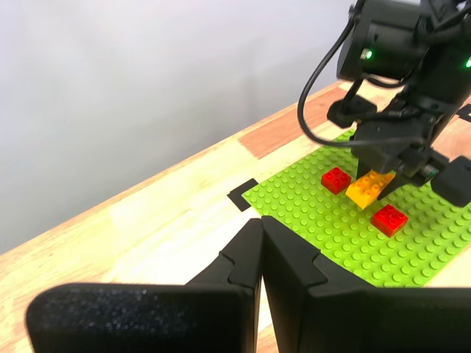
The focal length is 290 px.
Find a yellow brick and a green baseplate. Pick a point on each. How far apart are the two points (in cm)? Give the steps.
Yellow brick: pixel (363, 190), depth ≈ 38.6 cm
Green baseplate: pixel (402, 260), depth ≈ 36.4 cm
Offset across the image ≈ 9.7 cm
Depth offset = 38.6 - 36.4 = 2.2 cm
Straight-line distance = √(offset across the image² + depth offset²) = √(9.7² + 2.2²) = 9.9 cm
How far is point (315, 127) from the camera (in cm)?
57.2
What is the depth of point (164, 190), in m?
0.509
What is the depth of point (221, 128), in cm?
125.3
